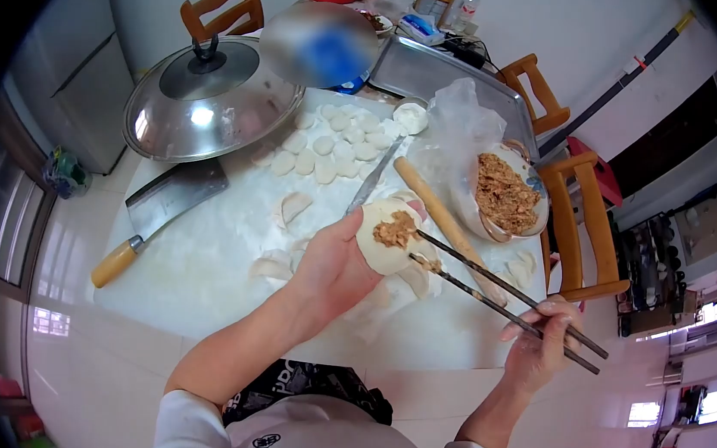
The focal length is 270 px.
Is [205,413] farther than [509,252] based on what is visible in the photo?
No

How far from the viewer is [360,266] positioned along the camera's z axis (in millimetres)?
255

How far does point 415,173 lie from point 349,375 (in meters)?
0.44

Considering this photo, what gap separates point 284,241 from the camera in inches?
13.35

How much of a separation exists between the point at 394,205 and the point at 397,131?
236 mm

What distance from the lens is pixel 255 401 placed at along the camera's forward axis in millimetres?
390

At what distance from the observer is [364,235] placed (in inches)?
10.71

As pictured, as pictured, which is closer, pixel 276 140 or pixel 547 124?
pixel 276 140

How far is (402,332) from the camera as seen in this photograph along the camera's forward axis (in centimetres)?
32.4

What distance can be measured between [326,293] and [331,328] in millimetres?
103

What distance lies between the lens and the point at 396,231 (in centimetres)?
25.3

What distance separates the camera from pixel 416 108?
459mm

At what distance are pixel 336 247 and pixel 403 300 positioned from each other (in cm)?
15.7

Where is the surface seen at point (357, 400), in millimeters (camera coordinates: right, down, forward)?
(-6, 358, 453)

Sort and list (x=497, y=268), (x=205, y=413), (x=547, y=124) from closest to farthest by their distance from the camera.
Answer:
1. (x=205, y=413)
2. (x=497, y=268)
3. (x=547, y=124)

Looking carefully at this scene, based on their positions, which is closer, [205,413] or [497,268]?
[205,413]

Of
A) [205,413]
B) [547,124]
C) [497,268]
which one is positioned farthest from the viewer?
[547,124]

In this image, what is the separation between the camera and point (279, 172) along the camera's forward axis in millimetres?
379

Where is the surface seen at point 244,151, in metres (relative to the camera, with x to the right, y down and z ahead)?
(-0.178, -0.116, 0.378)

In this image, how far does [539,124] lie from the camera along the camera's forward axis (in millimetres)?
694

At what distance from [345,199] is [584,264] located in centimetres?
172.8

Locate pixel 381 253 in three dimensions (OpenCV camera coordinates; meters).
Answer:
(0.023, 0.029, 0.262)

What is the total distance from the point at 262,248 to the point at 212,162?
0.17 meters
